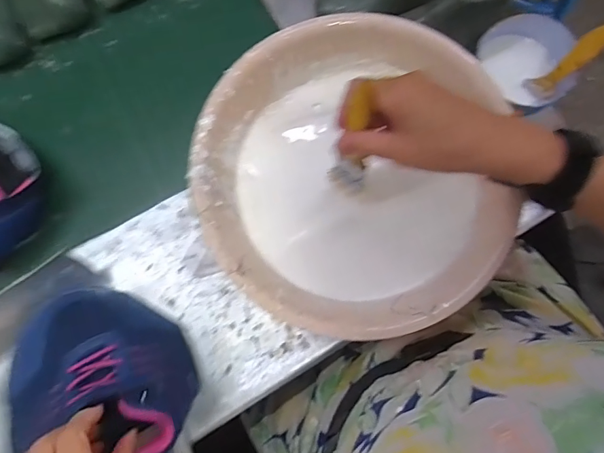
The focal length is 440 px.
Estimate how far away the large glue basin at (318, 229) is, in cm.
47.3
